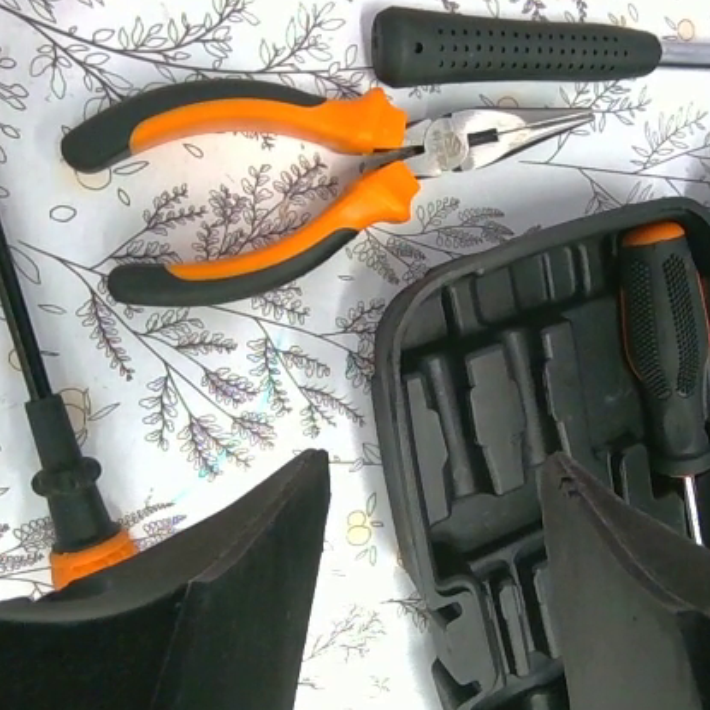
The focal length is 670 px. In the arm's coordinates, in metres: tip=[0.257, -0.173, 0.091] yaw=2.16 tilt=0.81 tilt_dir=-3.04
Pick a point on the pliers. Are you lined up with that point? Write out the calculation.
Pliers: at (469, 139)
Going straight down, the gripper lands at: (326, 397)
Offset right in the picture: about 0.043 m
Offset up in the picture: about 0.083 m
Picture right, in the arm's axes = (cos(yaw), sin(yaw)) = (cos(2.16), sin(2.16)) = (-0.556, 0.831)
Picture up, in the arm's axes = (-sin(yaw), cos(yaw)) = (-0.831, -0.556)
Move = offset right * picture right + offset up * picture up = 0.043 * (-0.556, 0.831) + 0.083 * (-0.831, -0.556) = (-0.093, -0.010) m
Target = tip + move = (0.257, -0.173) + (-0.093, -0.010) = (0.164, -0.183) m
Distance to move = sqrt((-0.093)^2 + (-0.010)^2) = 0.094 m
Lined up (within 0.02 m)? 0.094 >= 0.02, so no
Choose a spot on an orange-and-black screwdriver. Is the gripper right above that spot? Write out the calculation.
Orange-and-black screwdriver: at (662, 322)
Going straight down, the gripper lands at: (326, 397)
Offset right in the picture: about 0.117 m
Offset up in the picture: about 0.023 m
Picture right, in the arm's axes = (cos(yaw), sin(yaw)) = (cos(2.16), sin(2.16)) = (-0.556, 0.831)
Picture up, in the arm's axes = (-sin(yaw), cos(yaw)) = (-0.831, -0.556)
Move = offset right * picture right + offset up * picture up = 0.117 * (-0.556, 0.831) + 0.023 * (-0.831, -0.556) = (-0.084, 0.084) m
Target = tip + move = (0.257, -0.173) + (-0.084, 0.084) = (0.173, -0.089) m
Distance to move = sqrt((-0.084)^2 + 0.084^2) = 0.119 m
Lined up (within 0.02 m)? 0.119 >= 0.02, so no
